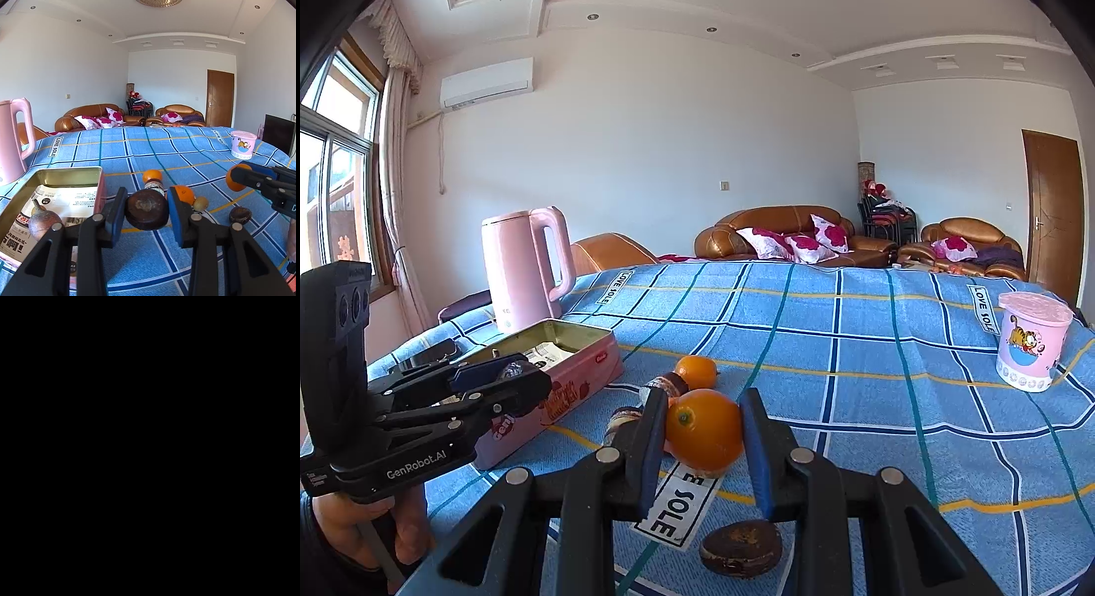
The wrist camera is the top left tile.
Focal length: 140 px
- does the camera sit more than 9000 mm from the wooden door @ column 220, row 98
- no
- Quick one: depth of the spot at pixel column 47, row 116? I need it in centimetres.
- 196.0 cm, roughly.
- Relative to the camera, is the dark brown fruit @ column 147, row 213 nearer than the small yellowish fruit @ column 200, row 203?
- yes
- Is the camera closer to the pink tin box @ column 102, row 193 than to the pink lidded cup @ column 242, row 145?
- yes
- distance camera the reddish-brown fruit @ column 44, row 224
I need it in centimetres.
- Roughly 10.9 cm from the viewpoint.
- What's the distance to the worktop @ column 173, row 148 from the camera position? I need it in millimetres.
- The depth is 446 mm.
